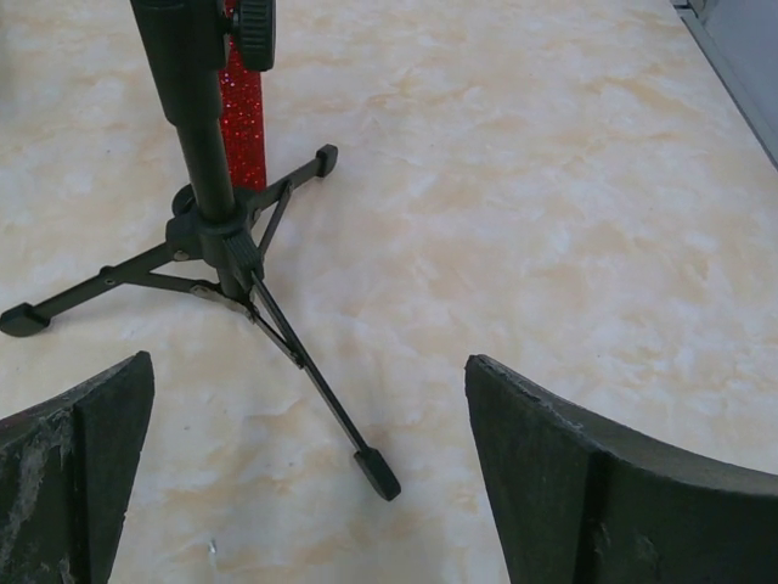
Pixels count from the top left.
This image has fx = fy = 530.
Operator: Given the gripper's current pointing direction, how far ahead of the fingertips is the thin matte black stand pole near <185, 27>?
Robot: Around 63 mm forward.
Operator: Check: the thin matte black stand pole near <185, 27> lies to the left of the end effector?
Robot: Yep
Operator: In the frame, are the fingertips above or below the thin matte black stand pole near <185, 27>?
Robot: The fingertips appear below the thin matte black stand pole near <185, 27> in the frame.
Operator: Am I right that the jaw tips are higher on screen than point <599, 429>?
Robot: Yep.
